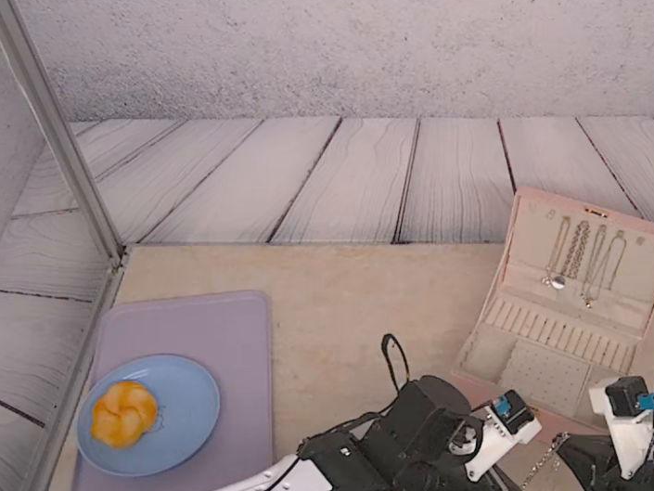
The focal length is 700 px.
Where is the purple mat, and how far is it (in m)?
(238, 353), 1.077 m
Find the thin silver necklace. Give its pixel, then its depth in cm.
(621, 243), 96.1 cm
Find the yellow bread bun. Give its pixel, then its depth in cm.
(122, 416), 97.8 cm
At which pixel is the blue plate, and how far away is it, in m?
(187, 394), 1.026 m
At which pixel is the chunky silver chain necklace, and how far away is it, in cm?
(573, 261), 100.9 cm
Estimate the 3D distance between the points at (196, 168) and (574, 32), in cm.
62.4
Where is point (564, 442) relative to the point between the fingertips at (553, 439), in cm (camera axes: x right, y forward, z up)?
0.8, -1.8, 0.1
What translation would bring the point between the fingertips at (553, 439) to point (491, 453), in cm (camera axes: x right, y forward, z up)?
-7.4, -5.7, -0.2
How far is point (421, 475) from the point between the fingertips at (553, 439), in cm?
17.4
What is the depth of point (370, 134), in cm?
109.8
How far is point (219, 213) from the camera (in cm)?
122.2
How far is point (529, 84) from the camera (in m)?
1.038
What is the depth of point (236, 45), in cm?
99.2
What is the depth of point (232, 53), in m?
0.997
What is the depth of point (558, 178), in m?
1.164
